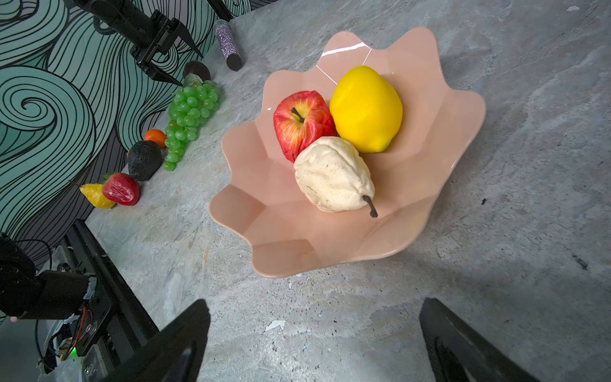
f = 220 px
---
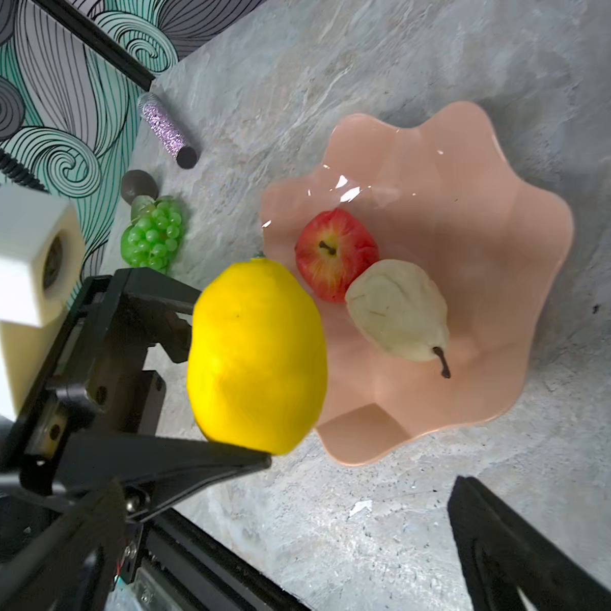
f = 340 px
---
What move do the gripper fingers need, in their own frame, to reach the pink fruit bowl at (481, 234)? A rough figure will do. 14 centimeters right, 2 centimeters up, 17 centimeters forward
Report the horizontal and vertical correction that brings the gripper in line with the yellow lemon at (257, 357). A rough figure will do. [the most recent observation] 1 centimeter left, 1 centimeter up
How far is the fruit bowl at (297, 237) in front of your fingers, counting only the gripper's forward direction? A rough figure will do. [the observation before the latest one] 10 centimeters
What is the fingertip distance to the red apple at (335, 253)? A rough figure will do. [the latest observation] 19 centimeters
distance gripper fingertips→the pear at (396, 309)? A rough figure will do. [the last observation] 15 centimeters
